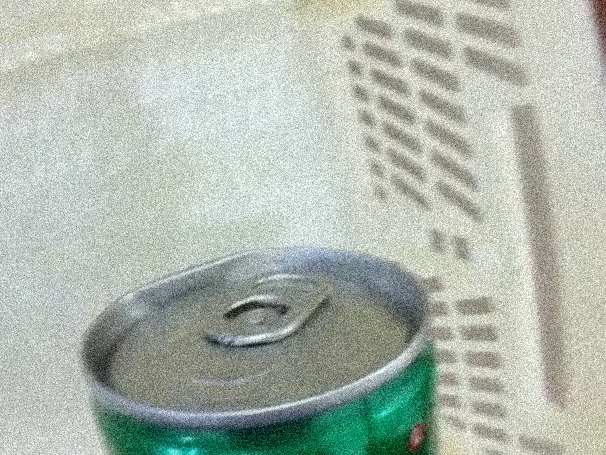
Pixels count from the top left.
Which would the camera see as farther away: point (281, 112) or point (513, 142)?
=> point (281, 112)
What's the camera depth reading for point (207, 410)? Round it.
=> around 8 cm
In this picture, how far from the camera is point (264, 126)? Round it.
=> around 31 cm
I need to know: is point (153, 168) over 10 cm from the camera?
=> yes
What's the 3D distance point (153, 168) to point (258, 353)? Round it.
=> around 21 cm
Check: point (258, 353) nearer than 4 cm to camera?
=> no
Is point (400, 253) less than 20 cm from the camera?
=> no
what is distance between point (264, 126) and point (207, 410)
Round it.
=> around 24 cm
